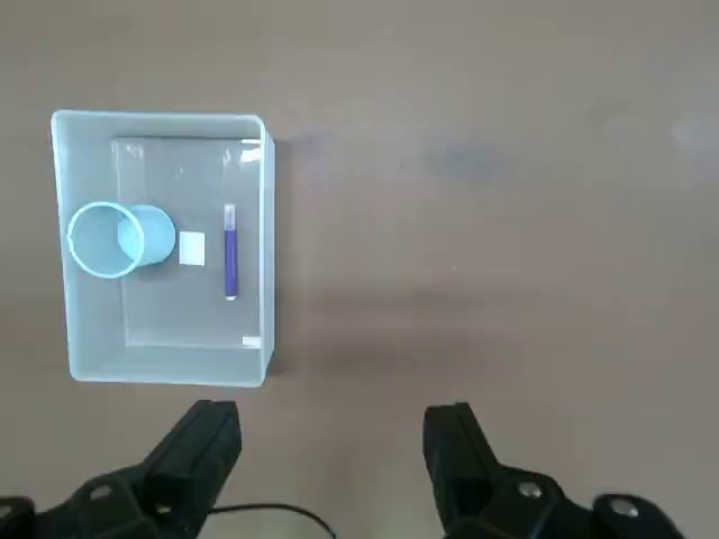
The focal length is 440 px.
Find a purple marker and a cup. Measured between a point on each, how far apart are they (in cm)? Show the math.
Purple marker: pixel (230, 219), depth ≈ 60.0 cm
Cup: pixel (114, 238), depth ≈ 59.0 cm
Gap across the image ≈ 16.0 cm
Depth gap = 60.0 - 59.0 = 1.0 cm
Straight-line distance = √(gap across the image² + depth gap²) = √(16.0² + 1.0²) = 16.0 cm
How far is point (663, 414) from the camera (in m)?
0.643
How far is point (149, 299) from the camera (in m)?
0.618
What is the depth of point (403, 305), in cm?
61.8
